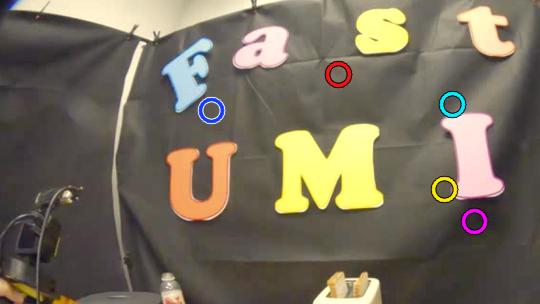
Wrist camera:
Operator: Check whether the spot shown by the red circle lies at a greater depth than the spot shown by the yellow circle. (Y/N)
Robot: Y
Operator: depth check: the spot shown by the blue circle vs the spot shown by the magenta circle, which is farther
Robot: The spot shown by the blue circle lies farther out.
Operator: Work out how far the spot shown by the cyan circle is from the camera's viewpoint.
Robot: 33.7 in or so.
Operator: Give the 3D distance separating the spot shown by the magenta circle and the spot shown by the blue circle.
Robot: Roughly 41.1 in in a straight line.
